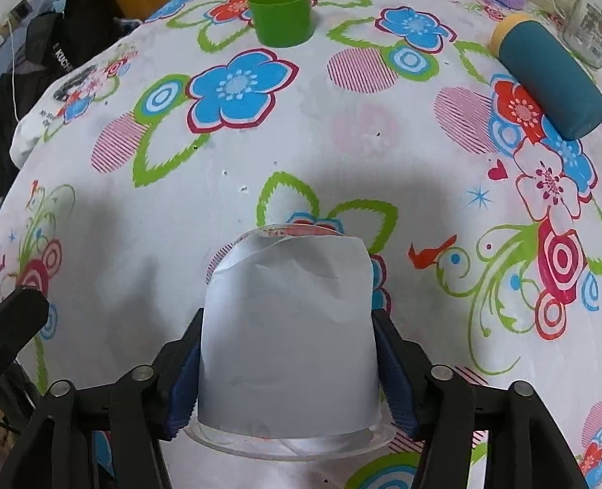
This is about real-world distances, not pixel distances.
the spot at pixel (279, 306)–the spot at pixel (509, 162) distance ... 0.18 m
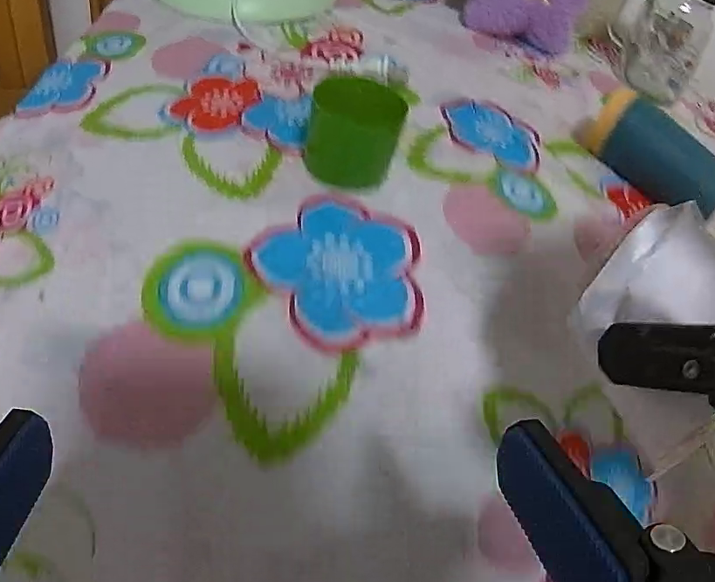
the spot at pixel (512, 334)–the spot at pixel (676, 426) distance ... 0.11 m
